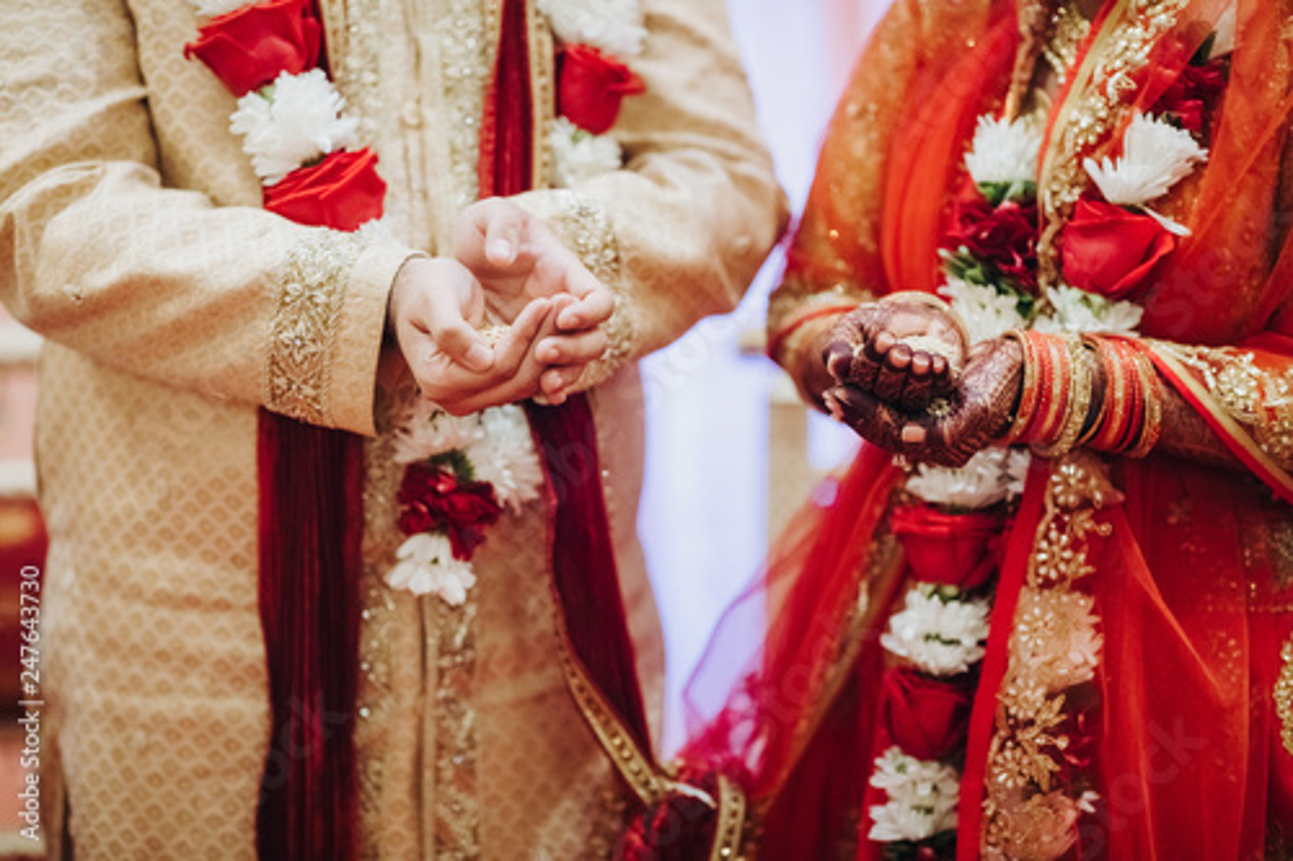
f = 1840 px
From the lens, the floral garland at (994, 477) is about 118 cm away.
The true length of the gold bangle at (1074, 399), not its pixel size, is 7 cm.
